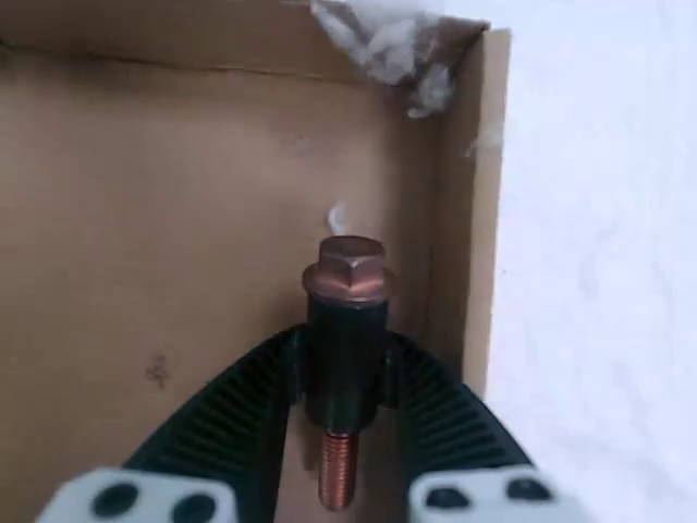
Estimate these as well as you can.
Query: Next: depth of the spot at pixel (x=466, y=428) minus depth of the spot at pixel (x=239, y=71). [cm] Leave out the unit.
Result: -6.5
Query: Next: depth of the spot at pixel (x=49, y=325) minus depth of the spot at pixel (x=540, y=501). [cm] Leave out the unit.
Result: 8.7
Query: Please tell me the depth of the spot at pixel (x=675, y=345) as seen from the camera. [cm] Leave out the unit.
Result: 15.1
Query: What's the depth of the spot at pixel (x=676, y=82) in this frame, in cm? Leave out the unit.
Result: 15.3
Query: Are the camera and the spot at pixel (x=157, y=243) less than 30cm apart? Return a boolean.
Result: True
